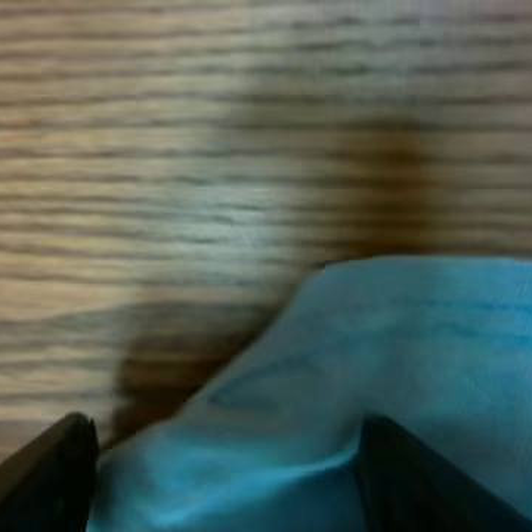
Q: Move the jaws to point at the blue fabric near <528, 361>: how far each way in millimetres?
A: right 54 mm, then up 20 mm
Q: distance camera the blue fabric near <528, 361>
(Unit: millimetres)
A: about 85 mm
